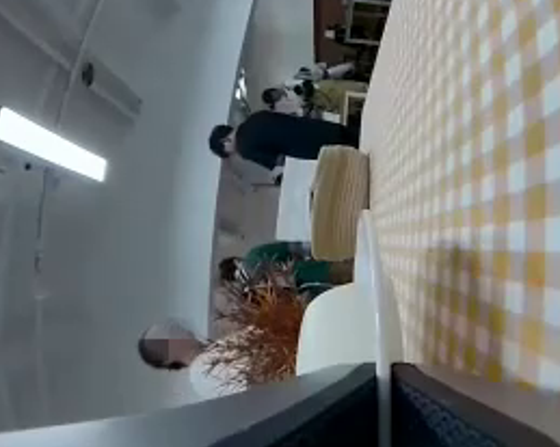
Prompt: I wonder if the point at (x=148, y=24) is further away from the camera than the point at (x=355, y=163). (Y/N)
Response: Y.

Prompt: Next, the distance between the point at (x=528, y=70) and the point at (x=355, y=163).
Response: Around 0.5 m.

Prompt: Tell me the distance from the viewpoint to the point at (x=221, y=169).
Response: Around 4.1 m.

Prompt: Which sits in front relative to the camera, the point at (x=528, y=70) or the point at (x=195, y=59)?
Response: The point at (x=528, y=70).

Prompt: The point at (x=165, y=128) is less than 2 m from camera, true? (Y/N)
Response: N.

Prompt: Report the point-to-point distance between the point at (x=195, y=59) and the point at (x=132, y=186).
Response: Around 1.8 m.

